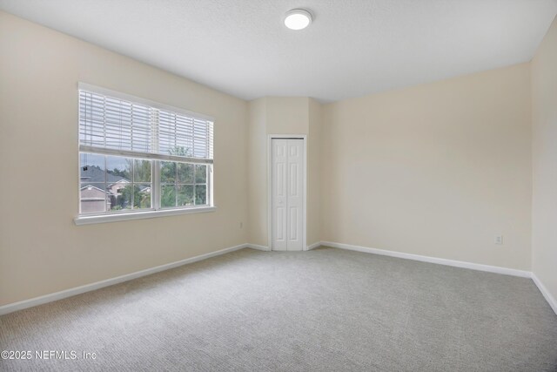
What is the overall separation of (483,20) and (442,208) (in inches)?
98.2

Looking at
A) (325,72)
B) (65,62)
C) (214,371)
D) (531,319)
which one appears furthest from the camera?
(325,72)

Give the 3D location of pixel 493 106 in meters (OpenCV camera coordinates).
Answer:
(2.96, -1.09, 3.66)

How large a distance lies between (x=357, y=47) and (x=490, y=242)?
3199 millimetres

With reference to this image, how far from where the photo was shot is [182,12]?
2.51 meters

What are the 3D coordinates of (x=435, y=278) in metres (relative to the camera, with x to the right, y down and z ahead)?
(2.04, 1.20, 3.46)

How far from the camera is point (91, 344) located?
2037 mm

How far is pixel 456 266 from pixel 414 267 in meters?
0.61

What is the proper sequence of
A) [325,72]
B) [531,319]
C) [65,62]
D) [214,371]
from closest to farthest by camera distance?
[214,371]
[531,319]
[65,62]
[325,72]

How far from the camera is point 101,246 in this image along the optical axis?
311 centimetres

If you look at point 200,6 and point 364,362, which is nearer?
point 364,362

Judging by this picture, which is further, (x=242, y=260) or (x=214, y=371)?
(x=242, y=260)

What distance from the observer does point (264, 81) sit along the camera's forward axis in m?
4.14

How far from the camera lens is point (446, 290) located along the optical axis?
3074 millimetres

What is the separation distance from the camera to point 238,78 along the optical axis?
4.04 m

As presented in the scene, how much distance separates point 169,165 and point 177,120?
683 millimetres

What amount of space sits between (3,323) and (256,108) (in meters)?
4.27

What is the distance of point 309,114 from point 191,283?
3411 millimetres

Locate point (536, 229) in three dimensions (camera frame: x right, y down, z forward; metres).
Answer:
(3.17, 0.53, 3.27)

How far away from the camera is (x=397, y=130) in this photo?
14.7 ft

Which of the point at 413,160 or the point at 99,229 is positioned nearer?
the point at 99,229

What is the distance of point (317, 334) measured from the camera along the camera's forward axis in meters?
2.17

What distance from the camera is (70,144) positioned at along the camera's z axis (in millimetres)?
2893
